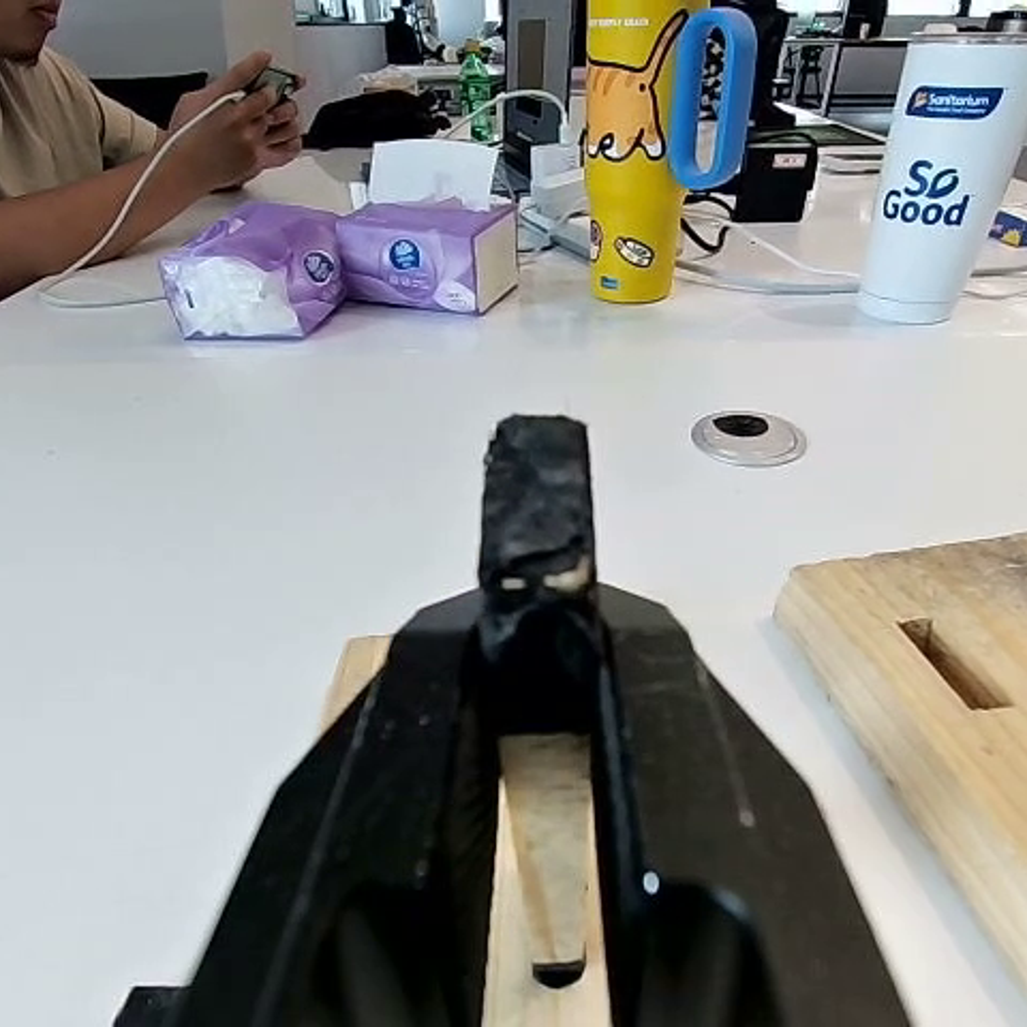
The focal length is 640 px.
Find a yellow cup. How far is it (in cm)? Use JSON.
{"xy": [647, 43], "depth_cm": 42.5}
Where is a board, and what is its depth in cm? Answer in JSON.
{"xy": [533, 929], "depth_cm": 11.2}
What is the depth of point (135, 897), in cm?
16.4
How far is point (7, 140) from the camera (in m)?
0.777
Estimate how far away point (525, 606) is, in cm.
7.2
